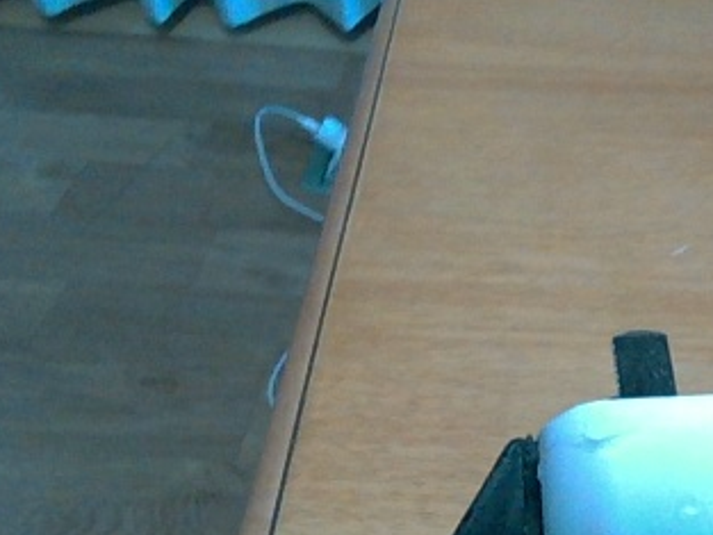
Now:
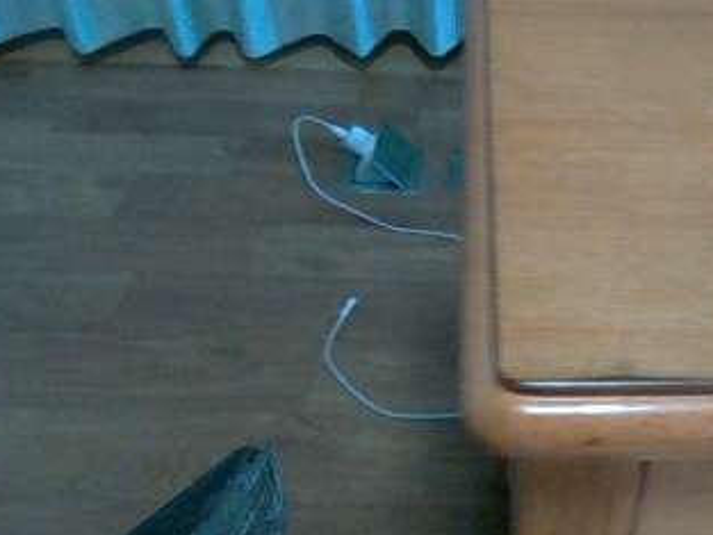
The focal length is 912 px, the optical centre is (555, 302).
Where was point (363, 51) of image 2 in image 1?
[349, 24]
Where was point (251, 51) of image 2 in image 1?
[230, 17]
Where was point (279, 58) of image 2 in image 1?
[259, 27]
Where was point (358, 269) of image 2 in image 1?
hidden
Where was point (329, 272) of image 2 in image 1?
[283, 288]
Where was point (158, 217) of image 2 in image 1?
[103, 215]
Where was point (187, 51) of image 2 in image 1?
[161, 15]
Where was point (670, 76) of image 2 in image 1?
[619, 198]
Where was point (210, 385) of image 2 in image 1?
[135, 424]
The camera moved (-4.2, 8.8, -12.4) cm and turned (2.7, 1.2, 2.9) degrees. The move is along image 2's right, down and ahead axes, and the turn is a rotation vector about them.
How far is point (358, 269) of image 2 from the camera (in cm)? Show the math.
In image 1: hidden, so can't triangulate
Depth by eye ≈ 115.0 cm
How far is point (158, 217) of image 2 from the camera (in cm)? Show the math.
In image 1: (103, 215)
Lens distortion: small
Without the rotation = (103, 215) rotated by (-2.7, -1.2, -2.9) degrees = (77, 281)
Parallax in x = 77 - 158 = -81 px
Pixels from centre = 77 - 555 = -478 px
Depth = (focal length × move right - pixels from centre × move ahead) / parallax = (912 × (-4.2) - (-478) × (-12.4)) / (-81) = (-3830.4 - 5927.2) / (-81) = -9757.6 / (-81) = 120.5 cm
